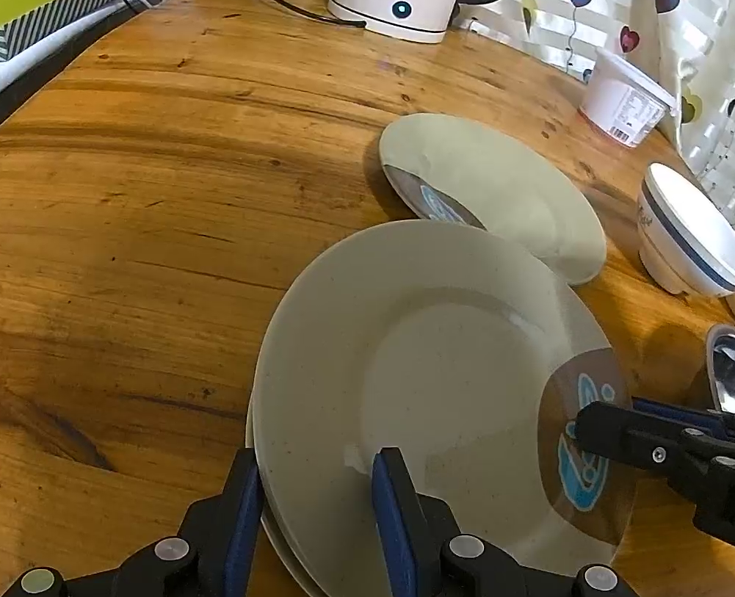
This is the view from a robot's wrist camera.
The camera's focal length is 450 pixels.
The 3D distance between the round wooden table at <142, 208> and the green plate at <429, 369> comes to 15 centimeters.
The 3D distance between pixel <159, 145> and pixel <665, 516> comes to 34 centimeters.
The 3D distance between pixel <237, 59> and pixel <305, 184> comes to 17 centimeters.
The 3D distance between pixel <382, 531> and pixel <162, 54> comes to 37 centimeters.
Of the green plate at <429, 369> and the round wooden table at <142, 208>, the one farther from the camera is the round wooden table.
